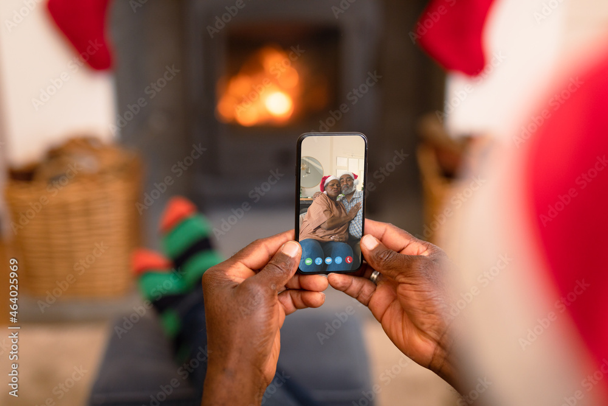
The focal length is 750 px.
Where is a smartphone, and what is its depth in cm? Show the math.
Location: (331, 201)
Opposite edges: (328, 273), (332, 133)
Apparent size = sqrt((332 - 328)**2 + (273 - 133)**2) = 140 px
True size ~ 16.0 cm
Depth = focal length * true size / apparent size = 750 * 16.0 / 140 = 85.7 cm
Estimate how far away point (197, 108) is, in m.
1.965
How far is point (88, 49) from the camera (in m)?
1.639
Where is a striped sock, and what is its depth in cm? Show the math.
Location: (188, 240)
Opposite edges: (176, 196), (199, 288)
Apparent size = sqrt((199 - 176)**2 + (288 - 196)**2) = 95 px
True size ~ 18.0 cm
Depth = focal length * true size / apparent size = 750 * 18.0 / 95 = 142.1 cm
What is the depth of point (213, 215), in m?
2.070
